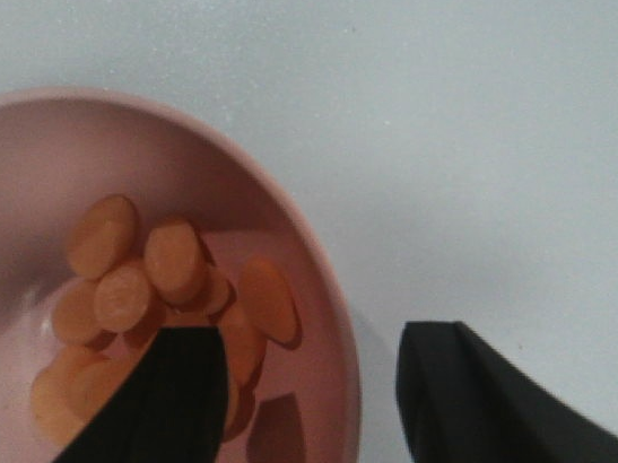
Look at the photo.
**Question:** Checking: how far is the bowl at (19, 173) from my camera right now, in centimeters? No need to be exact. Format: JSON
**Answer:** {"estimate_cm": 15}

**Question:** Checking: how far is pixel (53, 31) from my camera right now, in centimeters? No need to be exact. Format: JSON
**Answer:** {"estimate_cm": 19}

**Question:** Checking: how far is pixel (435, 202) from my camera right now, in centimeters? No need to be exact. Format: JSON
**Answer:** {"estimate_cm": 18}

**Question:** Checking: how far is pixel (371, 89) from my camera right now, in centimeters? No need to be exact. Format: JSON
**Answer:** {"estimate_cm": 18}

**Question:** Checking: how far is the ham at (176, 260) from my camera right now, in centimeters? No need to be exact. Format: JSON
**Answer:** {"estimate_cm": 17}

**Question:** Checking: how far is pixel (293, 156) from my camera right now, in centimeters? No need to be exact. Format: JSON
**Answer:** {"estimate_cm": 18}

